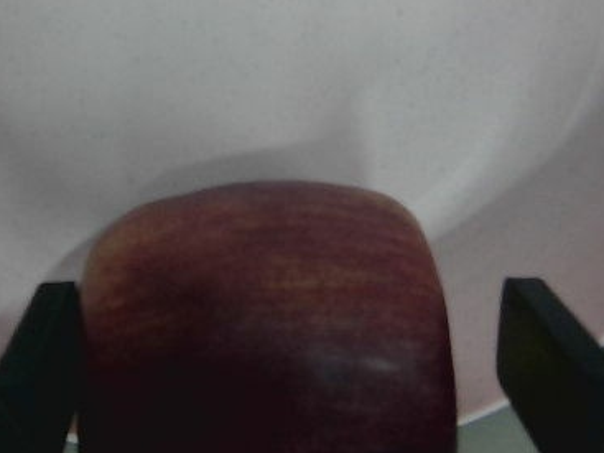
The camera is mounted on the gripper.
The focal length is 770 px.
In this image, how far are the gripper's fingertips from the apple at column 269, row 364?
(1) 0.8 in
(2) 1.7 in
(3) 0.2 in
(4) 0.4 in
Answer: 2
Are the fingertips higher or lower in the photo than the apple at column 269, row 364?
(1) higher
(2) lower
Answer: 1
